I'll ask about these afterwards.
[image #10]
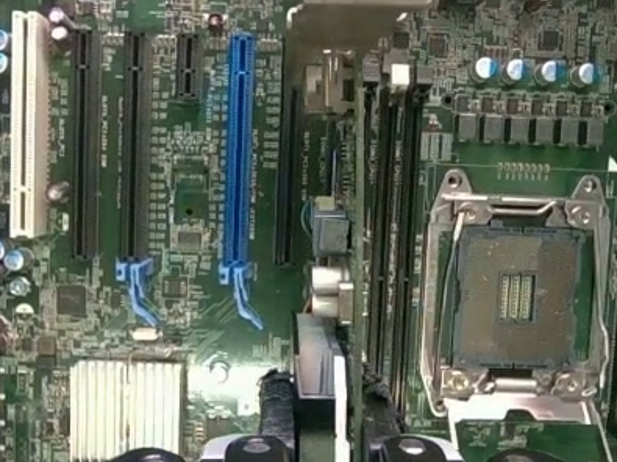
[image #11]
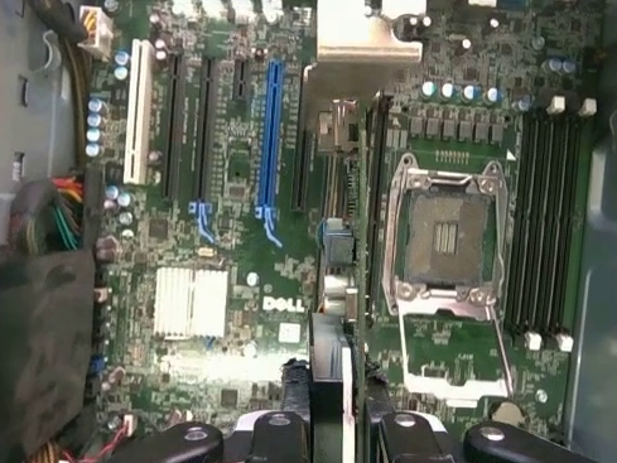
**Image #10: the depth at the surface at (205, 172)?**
Around 0.246 m.

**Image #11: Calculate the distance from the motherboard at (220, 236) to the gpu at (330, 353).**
I'd say 0.184 m.

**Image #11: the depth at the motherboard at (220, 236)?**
About 0.314 m.

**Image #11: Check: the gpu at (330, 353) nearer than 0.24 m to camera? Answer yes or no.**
yes

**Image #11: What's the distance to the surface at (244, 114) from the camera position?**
Estimated at 0.311 m.

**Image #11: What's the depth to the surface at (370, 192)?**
Roughly 0.315 m.

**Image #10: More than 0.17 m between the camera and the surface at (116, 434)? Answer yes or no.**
yes

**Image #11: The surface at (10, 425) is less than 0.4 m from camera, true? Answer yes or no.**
yes

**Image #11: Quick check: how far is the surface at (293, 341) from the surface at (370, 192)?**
It's about 0.107 m.

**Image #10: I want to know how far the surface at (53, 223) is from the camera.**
0.244 m or so.

